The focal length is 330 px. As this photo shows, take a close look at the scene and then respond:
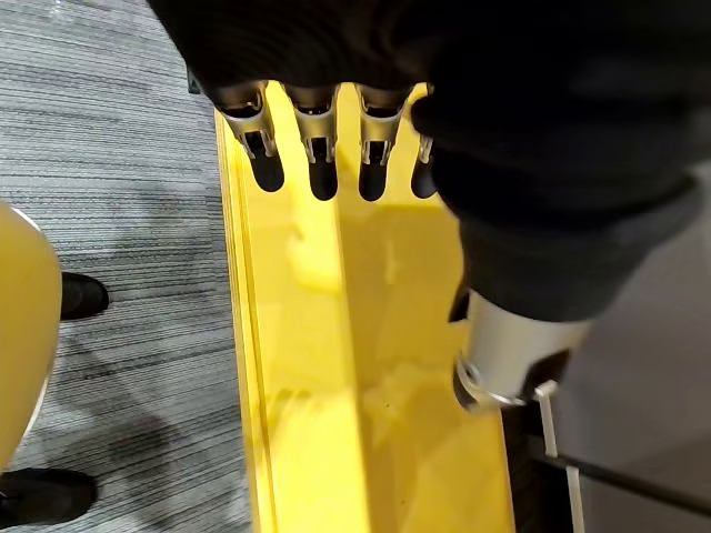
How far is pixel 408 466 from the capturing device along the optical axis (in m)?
0.53

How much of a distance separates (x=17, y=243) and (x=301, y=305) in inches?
12.10

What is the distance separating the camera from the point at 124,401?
20.48 inches

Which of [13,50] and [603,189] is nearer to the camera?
[603,189]

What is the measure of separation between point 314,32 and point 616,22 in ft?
0.23

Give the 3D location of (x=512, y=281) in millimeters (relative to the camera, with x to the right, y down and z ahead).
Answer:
(59, 2, 133)

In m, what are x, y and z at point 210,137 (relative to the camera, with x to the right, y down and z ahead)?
(-0.291, -0.263, 0.634)

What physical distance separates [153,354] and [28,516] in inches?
9.58

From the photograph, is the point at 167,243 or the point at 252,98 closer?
the point at 252,98

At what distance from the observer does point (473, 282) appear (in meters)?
0.15

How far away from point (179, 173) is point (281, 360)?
15.73 inches

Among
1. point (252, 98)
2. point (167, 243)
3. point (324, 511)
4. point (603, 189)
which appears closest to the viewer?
point (603, 189)

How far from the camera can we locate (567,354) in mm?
175

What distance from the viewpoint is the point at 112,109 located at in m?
0.55

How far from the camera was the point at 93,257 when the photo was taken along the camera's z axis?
1.703ft

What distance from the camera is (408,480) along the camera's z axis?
0.53 m

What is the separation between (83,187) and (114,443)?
0.40m

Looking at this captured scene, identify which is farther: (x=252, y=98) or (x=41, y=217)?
(x=41, y=217)

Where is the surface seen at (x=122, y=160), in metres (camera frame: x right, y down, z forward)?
(-0.400, -0.191, 0.555)

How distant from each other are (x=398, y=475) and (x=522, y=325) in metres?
0.46

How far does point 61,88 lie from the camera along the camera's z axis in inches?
20.33

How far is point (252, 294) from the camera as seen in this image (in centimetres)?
44.4

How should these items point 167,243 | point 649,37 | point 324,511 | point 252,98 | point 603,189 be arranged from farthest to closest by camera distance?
point 167,243
point 324,511
point 252,98
point 603,189
point 649,37
